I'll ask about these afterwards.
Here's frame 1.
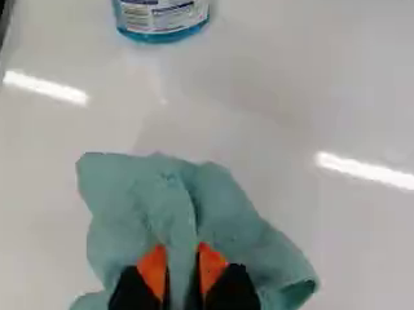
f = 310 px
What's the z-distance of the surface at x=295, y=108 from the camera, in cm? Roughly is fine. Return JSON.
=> {"result_cm": 37}
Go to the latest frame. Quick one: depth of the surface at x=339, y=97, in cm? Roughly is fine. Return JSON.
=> {"result_cm": 38}
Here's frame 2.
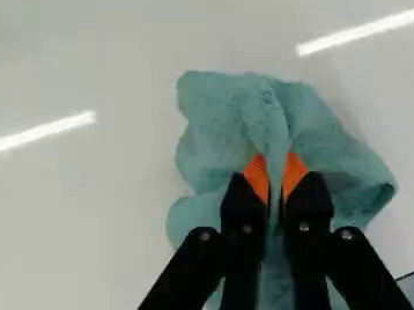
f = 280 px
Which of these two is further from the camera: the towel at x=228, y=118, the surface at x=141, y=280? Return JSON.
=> {"result": "surface at x=141, y=280"}
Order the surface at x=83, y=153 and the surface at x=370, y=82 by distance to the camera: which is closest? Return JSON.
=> {"result": "surface at x=370, y=82"}
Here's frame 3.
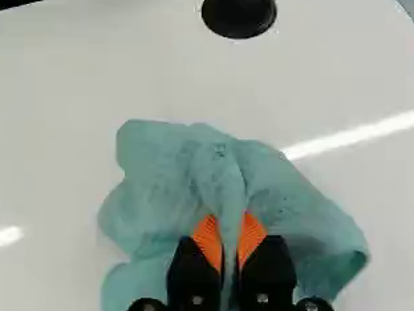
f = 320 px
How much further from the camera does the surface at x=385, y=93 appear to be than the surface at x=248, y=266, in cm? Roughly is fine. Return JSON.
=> {"result_cm": 19}
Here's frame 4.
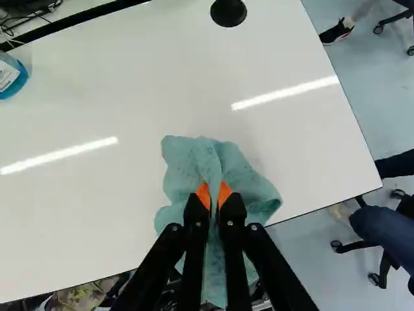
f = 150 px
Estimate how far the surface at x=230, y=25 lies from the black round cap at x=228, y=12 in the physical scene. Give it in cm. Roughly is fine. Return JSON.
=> {"result_cm": 4}
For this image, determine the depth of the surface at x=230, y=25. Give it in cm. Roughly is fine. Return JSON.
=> {"result_cm": 37}
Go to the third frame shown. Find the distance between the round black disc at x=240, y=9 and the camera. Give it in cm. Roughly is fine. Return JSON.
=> {"result_cm": 38}
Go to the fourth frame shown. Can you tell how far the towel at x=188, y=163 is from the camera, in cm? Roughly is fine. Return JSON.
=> {"result_cm": 19}
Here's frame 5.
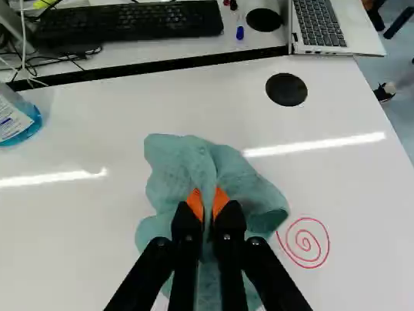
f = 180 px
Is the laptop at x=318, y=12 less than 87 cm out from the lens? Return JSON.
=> {"result": true}
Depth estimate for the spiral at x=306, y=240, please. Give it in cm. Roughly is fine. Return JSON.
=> {"result_cm": 29}
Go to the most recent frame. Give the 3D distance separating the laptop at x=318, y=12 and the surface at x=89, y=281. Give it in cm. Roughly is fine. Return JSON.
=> {"result_cm": 74}
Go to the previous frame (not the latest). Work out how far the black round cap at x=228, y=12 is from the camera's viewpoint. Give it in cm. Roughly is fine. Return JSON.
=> {"result_cm": 37}
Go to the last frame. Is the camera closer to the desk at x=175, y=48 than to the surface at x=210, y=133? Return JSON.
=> {"result": false}
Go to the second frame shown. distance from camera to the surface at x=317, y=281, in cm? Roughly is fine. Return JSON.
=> {"result_cm": 10}
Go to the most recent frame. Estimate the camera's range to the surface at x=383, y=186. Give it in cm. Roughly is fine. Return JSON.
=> {"result_cm": 32}
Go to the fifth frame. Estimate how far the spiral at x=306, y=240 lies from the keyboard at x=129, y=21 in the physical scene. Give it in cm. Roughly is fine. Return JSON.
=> {"result_cm": 58}
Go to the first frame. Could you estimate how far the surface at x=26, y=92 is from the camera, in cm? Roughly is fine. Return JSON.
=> {"result_cm": 35}
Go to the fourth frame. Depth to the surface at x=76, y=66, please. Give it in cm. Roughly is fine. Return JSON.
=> {"result_cm": 36}
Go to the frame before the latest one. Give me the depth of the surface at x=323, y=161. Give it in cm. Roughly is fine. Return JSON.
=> {"result_cm": 33}
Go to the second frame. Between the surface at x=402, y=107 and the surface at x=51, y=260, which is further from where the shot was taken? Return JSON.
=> {"result": "surface at x=51, y=260"}
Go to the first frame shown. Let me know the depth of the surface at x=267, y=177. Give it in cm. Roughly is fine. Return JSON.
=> {"result_cm": 34}
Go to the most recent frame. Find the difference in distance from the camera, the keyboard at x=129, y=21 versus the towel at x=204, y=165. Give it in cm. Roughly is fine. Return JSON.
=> {"result_cm": 27}
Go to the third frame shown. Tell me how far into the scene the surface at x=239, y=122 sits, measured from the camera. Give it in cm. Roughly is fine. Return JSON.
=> {"result_cm": 31}
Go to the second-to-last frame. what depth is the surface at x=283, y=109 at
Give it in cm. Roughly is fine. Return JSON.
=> {"result_cm": 34}
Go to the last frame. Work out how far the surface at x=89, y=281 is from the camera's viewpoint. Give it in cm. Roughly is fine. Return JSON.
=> {"result_cm": 26}
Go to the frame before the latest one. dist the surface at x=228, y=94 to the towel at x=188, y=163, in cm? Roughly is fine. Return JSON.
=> {"result_cm": 23}
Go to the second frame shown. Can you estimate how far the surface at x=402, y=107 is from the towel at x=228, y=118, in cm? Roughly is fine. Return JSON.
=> {"result_cm": 21}
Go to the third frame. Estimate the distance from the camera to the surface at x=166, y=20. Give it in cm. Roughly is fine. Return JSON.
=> {"result_cm": 38}
